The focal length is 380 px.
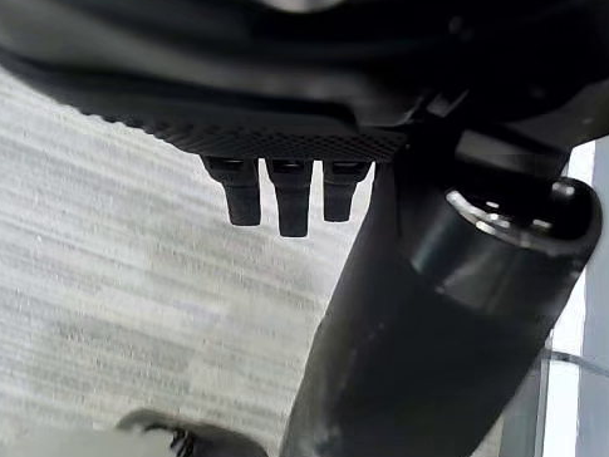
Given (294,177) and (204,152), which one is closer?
(204,152)

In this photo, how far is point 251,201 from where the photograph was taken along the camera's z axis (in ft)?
0.55

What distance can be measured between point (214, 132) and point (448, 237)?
0.157 ft

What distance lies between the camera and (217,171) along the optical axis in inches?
5.13

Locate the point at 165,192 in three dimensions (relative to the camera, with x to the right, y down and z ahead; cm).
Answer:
(-21.2, -5.5, 59.7)

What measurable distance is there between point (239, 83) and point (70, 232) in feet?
1.95

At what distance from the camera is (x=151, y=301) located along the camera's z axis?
56.0cm

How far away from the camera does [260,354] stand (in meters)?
0.57

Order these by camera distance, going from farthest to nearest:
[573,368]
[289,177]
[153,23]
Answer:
[573,368], [289,177], [153,23]

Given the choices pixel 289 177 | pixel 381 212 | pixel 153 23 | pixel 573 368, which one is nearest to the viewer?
pixel 153 23

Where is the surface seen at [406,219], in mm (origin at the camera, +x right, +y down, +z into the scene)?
(18, -2, 66)

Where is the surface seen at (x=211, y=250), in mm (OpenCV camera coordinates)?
(-141, 33, 592)

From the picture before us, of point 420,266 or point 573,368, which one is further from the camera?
point 573,368

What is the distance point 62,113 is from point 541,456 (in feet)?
2.68

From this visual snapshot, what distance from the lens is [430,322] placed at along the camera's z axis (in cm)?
6.6

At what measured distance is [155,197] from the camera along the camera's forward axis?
592 mm

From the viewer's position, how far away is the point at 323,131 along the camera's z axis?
68 millimetres

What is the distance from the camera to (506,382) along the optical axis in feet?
0.22

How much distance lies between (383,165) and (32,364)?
0.60 m

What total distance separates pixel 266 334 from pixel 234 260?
0.12 metres

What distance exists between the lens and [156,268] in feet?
1.87

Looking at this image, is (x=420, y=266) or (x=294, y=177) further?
(x=294, y=177)

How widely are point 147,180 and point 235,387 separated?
0.33m
